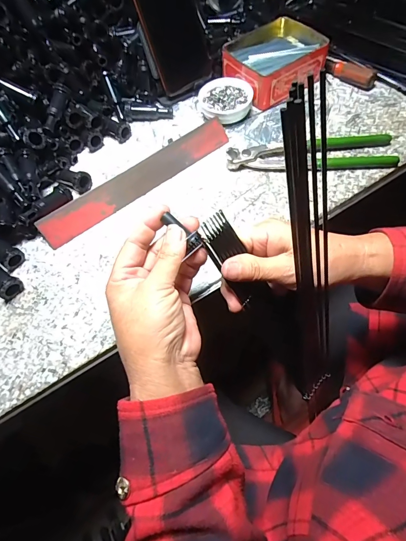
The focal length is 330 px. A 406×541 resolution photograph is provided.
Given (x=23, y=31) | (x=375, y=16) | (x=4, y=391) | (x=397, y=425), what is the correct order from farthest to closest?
(x=375, y=16)
(x=23, y=31)
(x=4, y=391)
(x=397, y=425)

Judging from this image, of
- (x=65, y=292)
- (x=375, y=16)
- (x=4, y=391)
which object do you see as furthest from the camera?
(x=375, y=16)

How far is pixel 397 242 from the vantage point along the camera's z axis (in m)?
0.276

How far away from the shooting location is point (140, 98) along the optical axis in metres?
0.479

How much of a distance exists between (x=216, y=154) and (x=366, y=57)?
0.924 ft

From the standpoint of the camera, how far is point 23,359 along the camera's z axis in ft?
1.045

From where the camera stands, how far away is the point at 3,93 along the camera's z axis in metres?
0.394

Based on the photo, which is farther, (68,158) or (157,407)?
(68,158)

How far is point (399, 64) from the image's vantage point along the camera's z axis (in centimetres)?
46.7

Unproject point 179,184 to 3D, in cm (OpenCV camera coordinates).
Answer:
(-2.9, -10.8, 41.0)

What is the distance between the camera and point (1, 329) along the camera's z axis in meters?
0.336

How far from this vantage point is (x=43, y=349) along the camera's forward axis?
0.322m

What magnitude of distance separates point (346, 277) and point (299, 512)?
203 millimetres

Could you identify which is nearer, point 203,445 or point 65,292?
point 203,445

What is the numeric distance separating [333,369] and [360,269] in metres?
0.238

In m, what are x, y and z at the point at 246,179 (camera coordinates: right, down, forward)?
(0.054, -0.112, 0.405)

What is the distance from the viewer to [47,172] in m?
0.414

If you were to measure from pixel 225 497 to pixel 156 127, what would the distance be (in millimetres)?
442

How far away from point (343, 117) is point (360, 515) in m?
0.446

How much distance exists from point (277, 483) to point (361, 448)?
16.9 centimetres

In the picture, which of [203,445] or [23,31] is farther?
[23,31]

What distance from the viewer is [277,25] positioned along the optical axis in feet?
1.648

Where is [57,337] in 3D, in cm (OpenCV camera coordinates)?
(-14.5, 6.7, 32.7)
